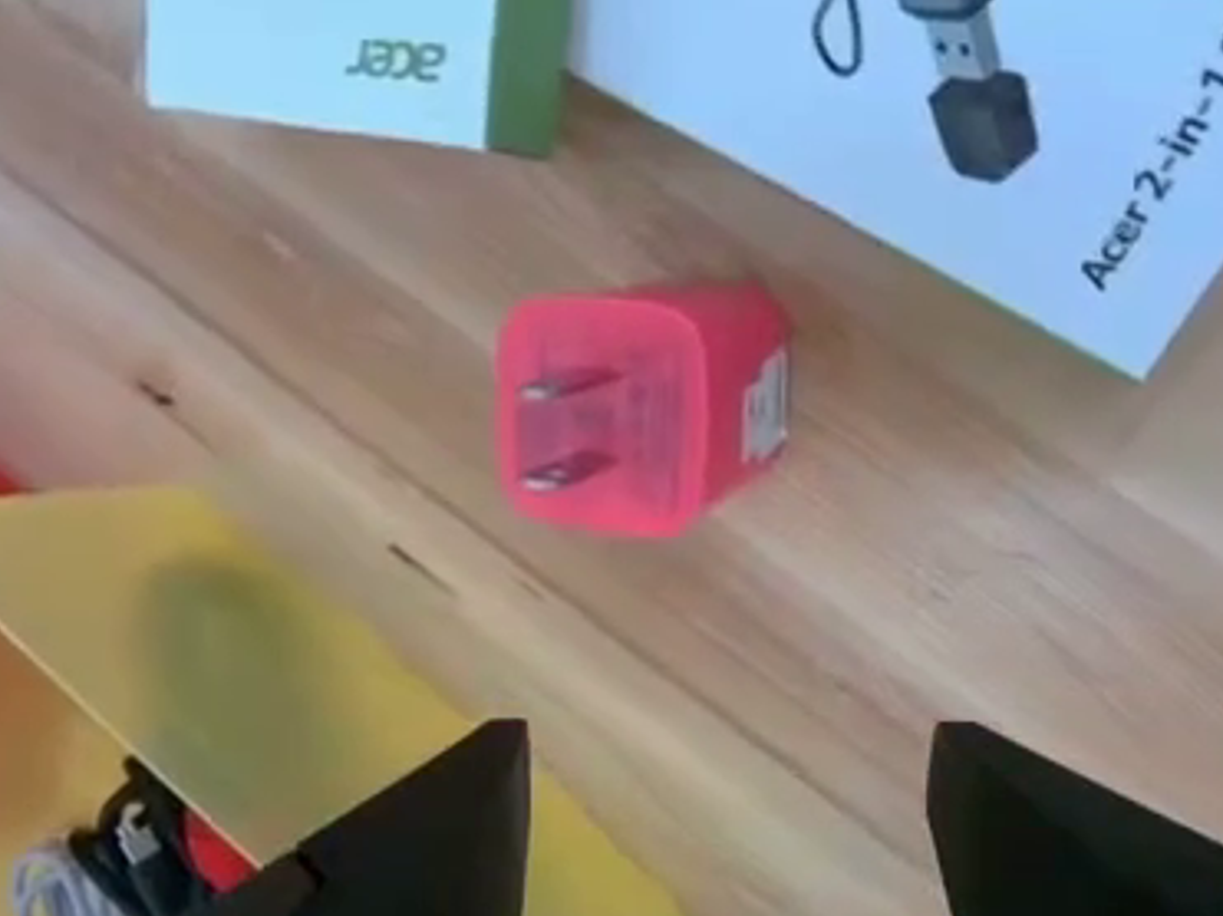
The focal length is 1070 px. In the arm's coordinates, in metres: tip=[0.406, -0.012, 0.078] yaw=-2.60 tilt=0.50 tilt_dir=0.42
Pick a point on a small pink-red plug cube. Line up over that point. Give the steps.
Small pink-red plug cube: pixel (641, 403)
Where the gripper would land: (937, 578)
Gap right in the picture ≈ -0.033 m
Gap up in the picture ≈ 0.032 m
Picture right, in the arm's axes = (cos(yaw), sin(yaw)) = (cos(-2.60), sin(-2.60)) = (-0.857, -0.516)
Picture up, in the arm's axes = (-sin(yaw), cos(yaw)) = (0.516, -0.857)
Move = gap right × picture right + gap up × picture up = -0.033 × (-0.857, -0.516) + 0.032 × (0.516, -0.857) = (0.045, -0.010) m
Target = tip + move = (0.406, -0.012) + (0.045, -0.010) = (0.451, -0.022) m
Length of the move = √(0.045² + (-0.010)²) = 0.046 m
Lined up before moving (within 0.02 m)? 0.046 ≥ 0.02, so no
